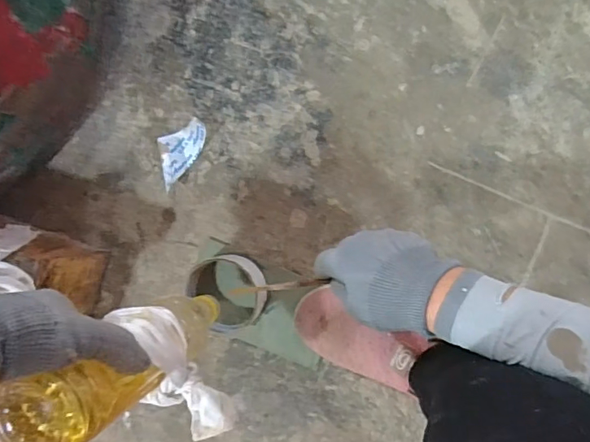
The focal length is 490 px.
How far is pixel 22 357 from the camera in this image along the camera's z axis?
0.907ft

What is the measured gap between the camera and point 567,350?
26.1 cm

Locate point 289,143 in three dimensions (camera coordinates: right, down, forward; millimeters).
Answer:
(-5, -86, 550)

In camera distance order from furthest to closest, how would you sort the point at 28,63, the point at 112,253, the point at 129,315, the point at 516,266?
the point at 112,253 > the point at 516,266 > the point at 28,63 > the point at 129,315

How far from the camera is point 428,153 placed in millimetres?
528

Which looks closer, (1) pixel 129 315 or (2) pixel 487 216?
(1) pixel 129 315

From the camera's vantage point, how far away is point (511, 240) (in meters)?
0.51

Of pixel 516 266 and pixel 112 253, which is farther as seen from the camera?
pixel 112 253

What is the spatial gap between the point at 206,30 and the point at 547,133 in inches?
15.53

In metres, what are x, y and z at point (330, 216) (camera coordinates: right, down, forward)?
(0.041, -0.005, 0.542)

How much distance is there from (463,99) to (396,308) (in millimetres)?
296

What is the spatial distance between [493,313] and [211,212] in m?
0.35

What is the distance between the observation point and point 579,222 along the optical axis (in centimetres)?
50.4

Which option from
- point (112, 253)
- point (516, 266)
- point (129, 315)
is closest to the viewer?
point (129, 315)

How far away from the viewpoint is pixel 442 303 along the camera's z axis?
30.9cm

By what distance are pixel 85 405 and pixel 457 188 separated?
1.325 feet

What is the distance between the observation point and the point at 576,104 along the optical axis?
1.665 ft

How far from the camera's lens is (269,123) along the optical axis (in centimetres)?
55.5

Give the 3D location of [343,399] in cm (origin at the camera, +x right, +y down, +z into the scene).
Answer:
(5.5, 20.2, 54.0)

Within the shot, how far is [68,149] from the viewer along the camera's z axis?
584mm

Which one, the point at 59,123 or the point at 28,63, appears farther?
the point at 59,123

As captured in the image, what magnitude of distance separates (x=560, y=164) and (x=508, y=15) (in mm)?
173

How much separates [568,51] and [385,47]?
0.20m
